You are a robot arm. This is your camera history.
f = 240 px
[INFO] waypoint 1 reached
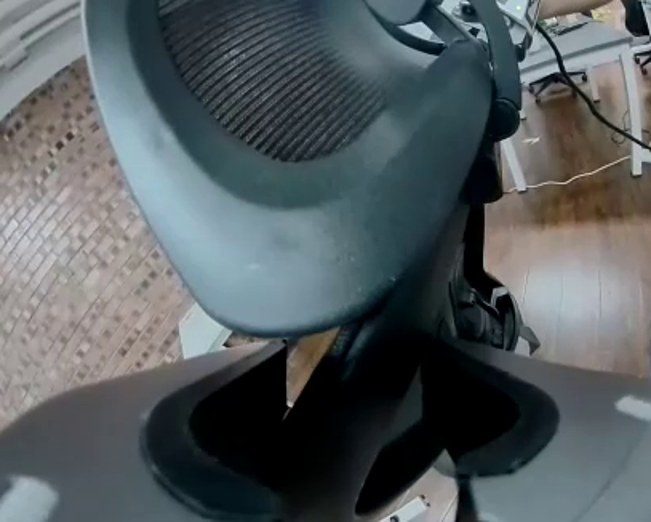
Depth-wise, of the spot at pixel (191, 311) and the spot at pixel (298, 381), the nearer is the spot at pixel (191, 311).
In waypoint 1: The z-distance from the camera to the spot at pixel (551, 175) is 1071 millimeters.
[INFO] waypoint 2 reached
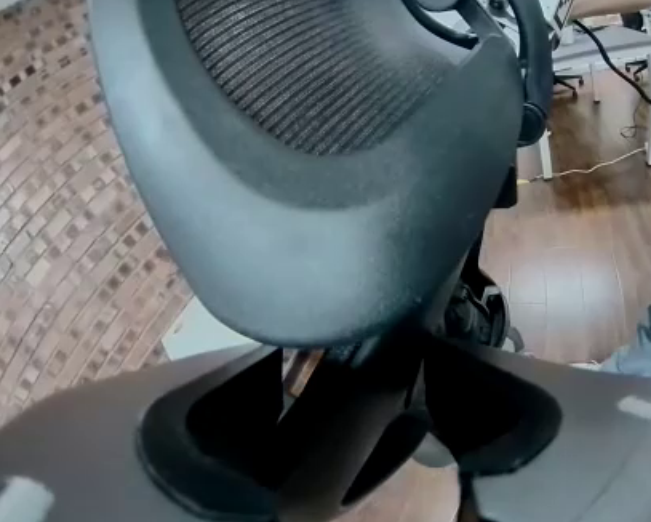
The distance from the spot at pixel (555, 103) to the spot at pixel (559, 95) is 243 millimeters.
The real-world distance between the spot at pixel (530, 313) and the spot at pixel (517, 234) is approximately 478 millimeters.
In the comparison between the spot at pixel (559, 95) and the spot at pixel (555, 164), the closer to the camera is the spot at pixel (555, 164).
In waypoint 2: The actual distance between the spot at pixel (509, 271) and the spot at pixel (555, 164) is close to 944 millimeters.
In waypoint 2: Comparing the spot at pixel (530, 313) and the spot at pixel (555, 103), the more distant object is the spot at pixel (555, 103).
